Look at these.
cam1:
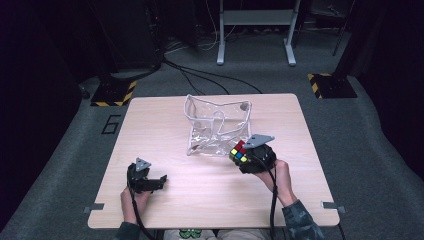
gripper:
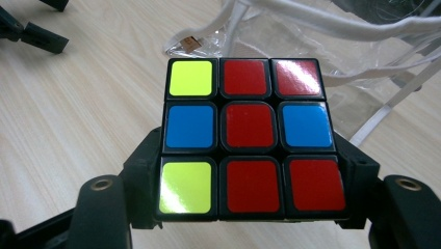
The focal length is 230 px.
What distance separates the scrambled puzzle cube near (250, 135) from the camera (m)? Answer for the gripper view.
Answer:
0.078m
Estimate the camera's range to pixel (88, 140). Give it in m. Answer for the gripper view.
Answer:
0.229m
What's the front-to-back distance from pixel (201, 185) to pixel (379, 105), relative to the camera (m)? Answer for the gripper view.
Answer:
0.222m
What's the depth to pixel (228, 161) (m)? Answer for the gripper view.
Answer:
0.075m
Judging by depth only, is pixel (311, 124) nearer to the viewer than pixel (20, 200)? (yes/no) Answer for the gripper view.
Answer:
Yes
